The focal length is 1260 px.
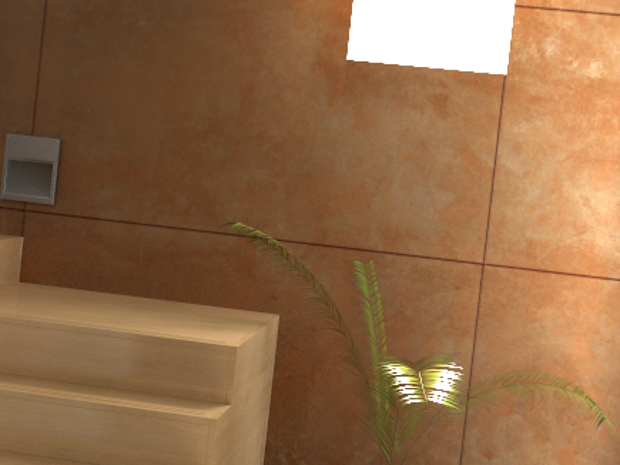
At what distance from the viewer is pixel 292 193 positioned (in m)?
4.85

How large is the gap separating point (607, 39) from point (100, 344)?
2.20 meters

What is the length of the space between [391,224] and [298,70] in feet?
2.25

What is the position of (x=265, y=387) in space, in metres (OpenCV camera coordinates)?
(-0.17, 0.57, 4.70)

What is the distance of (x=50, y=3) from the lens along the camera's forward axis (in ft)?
16.2

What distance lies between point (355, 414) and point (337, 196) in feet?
2.74

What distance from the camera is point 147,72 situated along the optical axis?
4.90 meters

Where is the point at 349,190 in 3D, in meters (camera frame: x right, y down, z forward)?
(0.15, -0.16, 4.83)

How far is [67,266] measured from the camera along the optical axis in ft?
16.3

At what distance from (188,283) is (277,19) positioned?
3.52 ft

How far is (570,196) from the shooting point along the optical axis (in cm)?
474

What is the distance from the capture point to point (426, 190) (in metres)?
4.80

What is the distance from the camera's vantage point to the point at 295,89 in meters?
4.84

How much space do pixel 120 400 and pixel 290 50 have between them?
1.68 m

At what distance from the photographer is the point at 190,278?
16.1 ft

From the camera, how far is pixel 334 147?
4.83m

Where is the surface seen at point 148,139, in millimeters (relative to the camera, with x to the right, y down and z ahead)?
(-630, -365, 4907)

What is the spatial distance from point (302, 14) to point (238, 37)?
26cm
